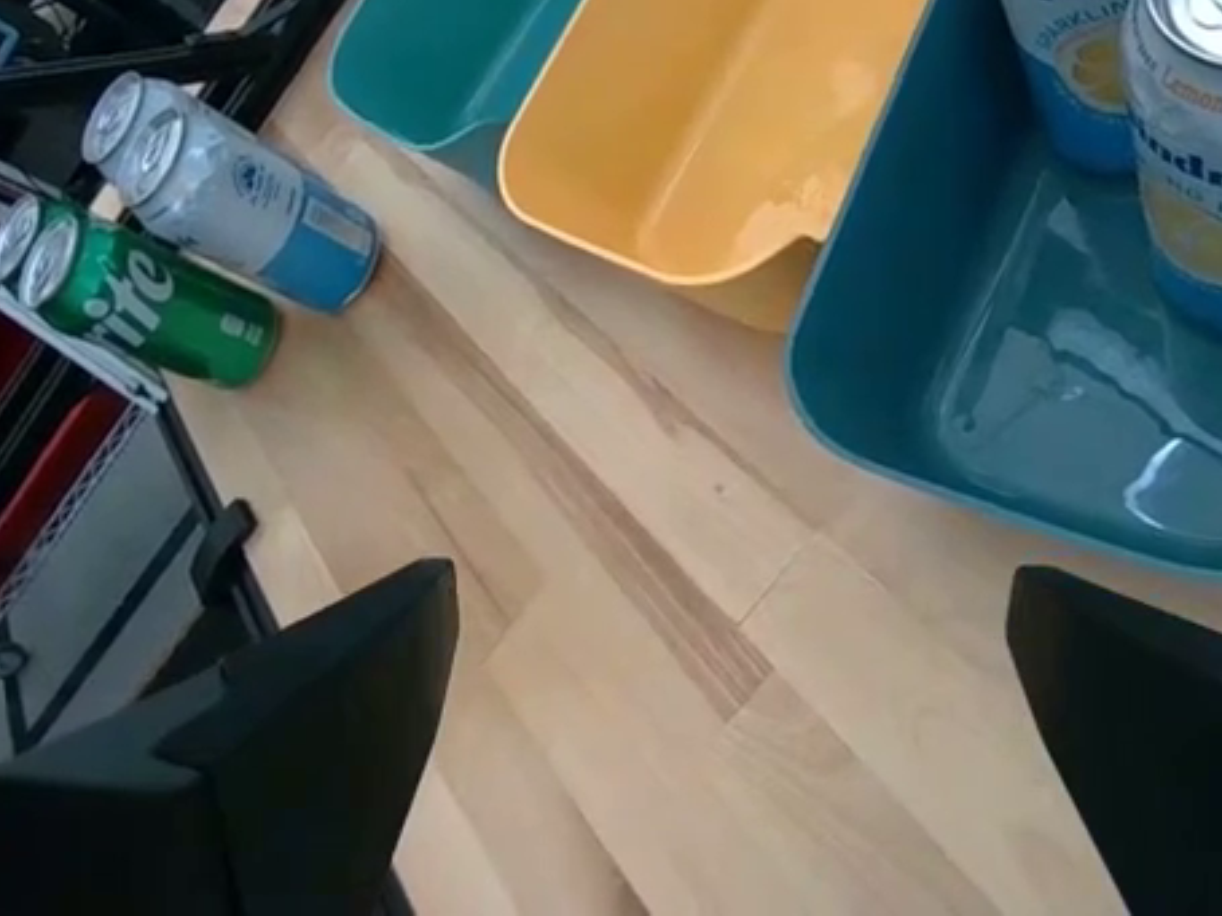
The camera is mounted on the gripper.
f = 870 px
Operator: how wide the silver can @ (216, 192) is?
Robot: Probably around 6.2 cm.
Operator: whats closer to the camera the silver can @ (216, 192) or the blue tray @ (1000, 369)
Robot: Going with the blue tray.
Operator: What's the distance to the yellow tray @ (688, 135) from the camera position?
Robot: The depth is 38.9 cm.
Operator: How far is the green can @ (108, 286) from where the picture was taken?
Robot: Roughly 44.8 cm from the viewpoint.
